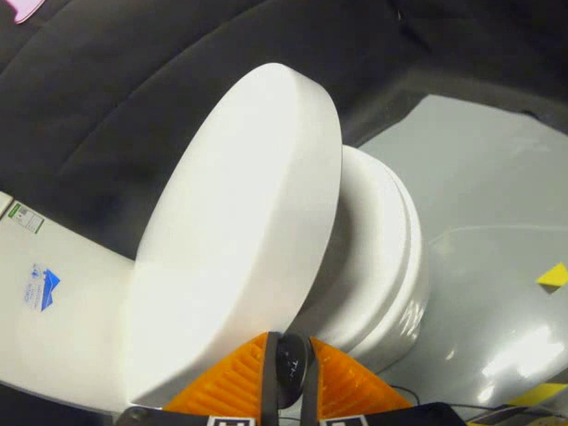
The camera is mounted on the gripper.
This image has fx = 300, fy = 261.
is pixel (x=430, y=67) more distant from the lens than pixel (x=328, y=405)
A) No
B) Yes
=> B
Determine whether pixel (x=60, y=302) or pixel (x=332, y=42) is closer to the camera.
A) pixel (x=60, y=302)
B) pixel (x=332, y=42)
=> A
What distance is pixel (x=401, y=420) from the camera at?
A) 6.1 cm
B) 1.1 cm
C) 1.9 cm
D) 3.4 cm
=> A
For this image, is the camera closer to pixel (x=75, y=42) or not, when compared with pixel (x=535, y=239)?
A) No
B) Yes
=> A
